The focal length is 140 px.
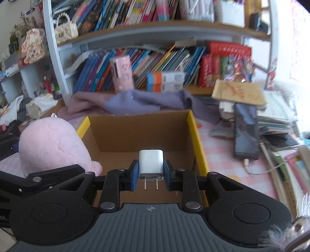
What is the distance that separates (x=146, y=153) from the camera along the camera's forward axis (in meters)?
0.14

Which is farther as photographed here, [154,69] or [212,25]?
[154,69]

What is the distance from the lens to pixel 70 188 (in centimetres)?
6.9

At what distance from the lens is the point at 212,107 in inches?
19.71

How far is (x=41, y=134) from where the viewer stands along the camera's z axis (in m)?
0.11

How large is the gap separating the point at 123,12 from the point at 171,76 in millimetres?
353

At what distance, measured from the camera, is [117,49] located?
56.3 cm

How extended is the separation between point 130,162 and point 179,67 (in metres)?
0.44

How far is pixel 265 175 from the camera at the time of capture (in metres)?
0.26

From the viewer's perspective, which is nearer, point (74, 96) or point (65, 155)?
point (65, 155)

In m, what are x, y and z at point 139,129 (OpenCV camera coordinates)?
(-0.023, 0.002, 0.332)

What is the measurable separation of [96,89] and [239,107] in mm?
621

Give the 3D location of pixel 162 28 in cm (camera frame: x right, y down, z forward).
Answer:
(5.2, -41.4, 49.0)

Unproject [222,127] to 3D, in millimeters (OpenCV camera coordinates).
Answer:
(231, -6, 424)

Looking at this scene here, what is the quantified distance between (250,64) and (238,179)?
1.665ft

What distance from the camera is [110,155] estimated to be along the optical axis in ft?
1.24

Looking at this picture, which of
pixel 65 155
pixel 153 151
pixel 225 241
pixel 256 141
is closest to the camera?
pixel 225 241

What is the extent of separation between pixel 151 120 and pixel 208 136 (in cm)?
19.7

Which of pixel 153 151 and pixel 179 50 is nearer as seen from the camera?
pixel 153 151

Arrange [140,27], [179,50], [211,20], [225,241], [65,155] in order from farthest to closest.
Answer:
1. [179,50]
2. [140,27]
3. [211,20]
4. [65,155]
5. [225,241]

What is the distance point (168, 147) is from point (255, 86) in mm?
388

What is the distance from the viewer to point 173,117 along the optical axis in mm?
311

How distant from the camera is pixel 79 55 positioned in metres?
0.72
